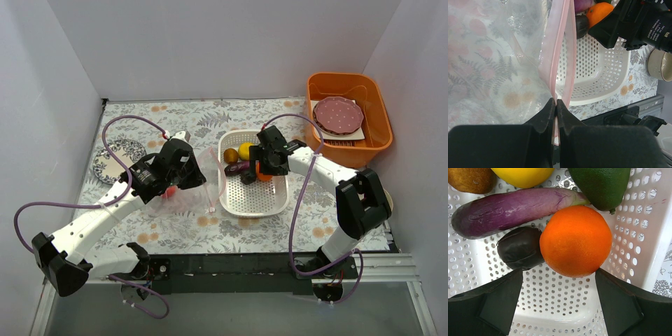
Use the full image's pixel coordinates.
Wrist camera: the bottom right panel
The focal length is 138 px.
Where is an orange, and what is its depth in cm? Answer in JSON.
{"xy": [575, 241], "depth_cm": 11.6}
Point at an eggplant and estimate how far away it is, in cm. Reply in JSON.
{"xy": [511, 210], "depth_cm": 14.5}
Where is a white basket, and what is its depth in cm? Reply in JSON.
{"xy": [647, 220], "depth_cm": 11.0}
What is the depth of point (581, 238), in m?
0.116
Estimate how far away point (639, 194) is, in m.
0.121
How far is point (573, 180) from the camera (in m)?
0.137
